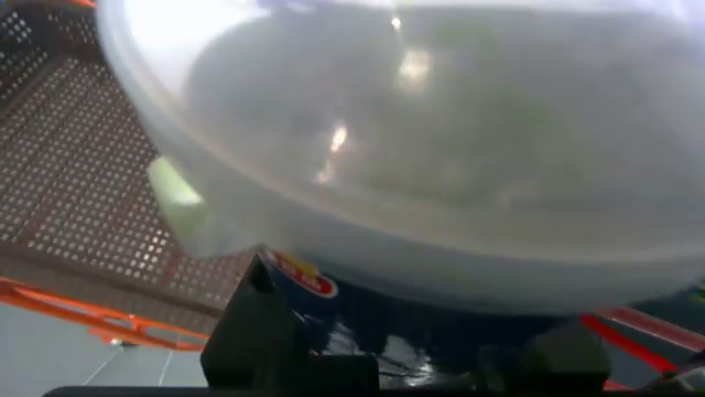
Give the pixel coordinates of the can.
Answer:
[442, 143]

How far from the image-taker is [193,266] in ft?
1.374
